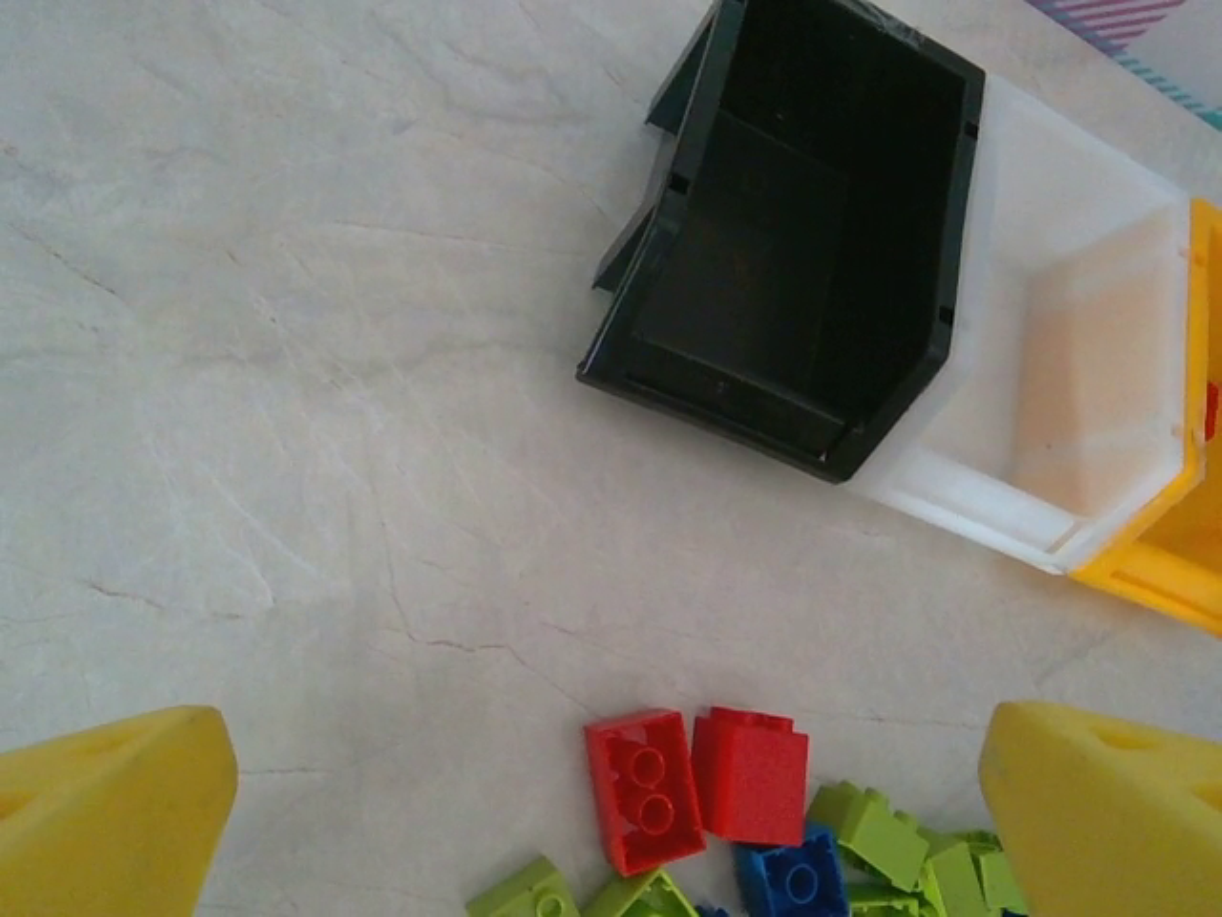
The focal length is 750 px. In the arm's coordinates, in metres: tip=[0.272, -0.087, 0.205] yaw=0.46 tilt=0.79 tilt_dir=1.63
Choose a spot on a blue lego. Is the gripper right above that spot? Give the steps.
Blue lego: pixel (783, 879)
Spot straight below the gripper: (408, 694)
Offset right in the picture ~ 0.134 m
Offset up in the picture ~ -0.066 m
Picture right, in the arm's axes = (cos(yaw), sin(yaw)) = (cos(0.46), sin(0.46)) = (0.896, 0.444)
Picture up, in the arm's axes = (-sin(yaw), cos(yaw)) = (-0.444, 0.896)
Move = offset right * picture right + offset up * picture up = 0.134 * (0.896, 0.444) + (-0.066) * (-0.444, 0.896) = (0.149, 0.000) m
New position = tip + move = (0.272, -0.087) + (0.149, 0.000) = (0.421, -0.087) m
Length of the move = sqrt(0.149**2 + 0.000**2) = 0.149 m
Lined up (within 0.02 m)? 0.149 >= 0.02, so no
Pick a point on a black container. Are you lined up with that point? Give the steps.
Black container: pixel (783, 268)
Spot straight below the gripper: (408, 694)
Offset right in the picture ~ 0.161 m
Offset up in the picture ~ 0.189 m
Picture right, in the arm's axes = (cos(yaw), sin(yaw)) = (cos(0.46), sin(0.46)) = (0.896, 0.444)
Picture up, in the arm's axes = (-sin(yaw), cos(yaw)) = (-0.444, 0.896)
Move = offset right * picture right + offset up * picture up = 0.161 * (0.896, 0.444) + 0.189 * (-0.444, 0.896) = (0.060, 0.241) m
New position = tip + move = (0.272, -0.087) + (0.060, 0.241) = (0.332, 0.154) m
Length of the move = sqrt(0.060**2 + 0.241**2) = 0.248 m
Lined up (within 0.02 m)? 0.248 >= 0.02, so no
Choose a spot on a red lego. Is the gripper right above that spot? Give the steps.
Red lego: pixel (638, 753)
Spot straight below the gripper: (408, 694)
Offset right in the picture ~ 0.077 m
Offset up in the picture ~ -0.020 m
Picture right, in the arm's axes = (cos(yaw), sin(yaw)) = (cos(0.46), sin(0.46)) = (0.896, 0.444)
Picture up, in the arm's axes = (-sin(yaw), cos(yaw)) = (-0.444, 0.896)
Move = offset right * picture right + offset up * picture up = 0.077 * (0.896, 0.444) + (-0.020) * (-0.444, 0.896) = (0.078, 0.016) m
New position = tip + move = (0.272, -0.087) + (0.078, 0.016) = (0.350, -0.071) m
Length of the move = sqrt(0.078**2 + 0.016**2) = 0.080 m
Lined up (within 0.02 m)? 0.080 >= 0.02, so no
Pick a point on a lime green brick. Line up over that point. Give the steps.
Lime green brick: pixel (884, 841)
Spot straight below the gripper: (408, 694)
Offset right in the picture ~ 0.171 m
Offset up in the picture ~ -0.054 m
Picture right, in the arm's axes = (cos(yaw), sin(yaw)) = (cos(0.46), sin(0.46)) = (0.896, 0.444)
Picture up, in the arm's axes = (-sin(yaw), cos(yaw)) = (-0.444, 0.896)
Move = offset right * picture right + offset up * picture up = 0.171 * (0.896, 0.444) + (-0.054) * (-0.444, 0.896) = (0.177, 0.028) m
New position = tip + move = (0.272, -0.087) + (0.177, 0.028) = (0.449, -0.059) m
Length of the move = sqrt(0.177**2 + 0.028**2) = 0.179 m
Already lined up (within 0.02 m)? 0.179 >= 0.02, so no
